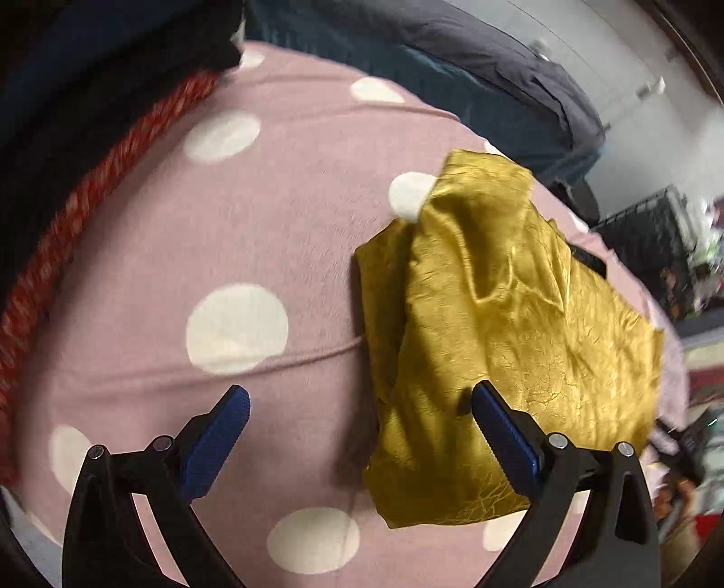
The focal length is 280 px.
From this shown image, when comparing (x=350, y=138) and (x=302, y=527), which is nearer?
(x=302, y=527)

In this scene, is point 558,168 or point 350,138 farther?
point 558,168

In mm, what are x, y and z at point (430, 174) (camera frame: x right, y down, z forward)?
(82, -150, 288)

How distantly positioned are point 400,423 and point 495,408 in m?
0.06

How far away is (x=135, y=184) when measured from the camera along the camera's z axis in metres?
0.19

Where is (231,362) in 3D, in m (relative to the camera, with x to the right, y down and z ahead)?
(-0.096, 0.043, 0.191)

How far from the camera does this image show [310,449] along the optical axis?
0.19 meters

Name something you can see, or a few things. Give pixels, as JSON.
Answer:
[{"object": "black wire rack", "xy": [652, 245]}, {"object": "red patterned cloth", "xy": [68, 235]}, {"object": "shiny gold jacket", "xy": [521, 325]}]

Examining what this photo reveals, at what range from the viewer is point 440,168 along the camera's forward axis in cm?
29.6

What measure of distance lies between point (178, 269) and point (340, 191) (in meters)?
0.16

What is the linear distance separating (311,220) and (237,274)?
79 mm

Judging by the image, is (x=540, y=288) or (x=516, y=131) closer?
(x=540, y=288)

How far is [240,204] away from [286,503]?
0.26 meters

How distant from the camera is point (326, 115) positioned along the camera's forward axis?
0.27 m

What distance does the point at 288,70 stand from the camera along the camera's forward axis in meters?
0.28

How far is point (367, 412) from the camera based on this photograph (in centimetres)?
20.8

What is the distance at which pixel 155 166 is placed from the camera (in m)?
0.20

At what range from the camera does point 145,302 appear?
0.18 meters
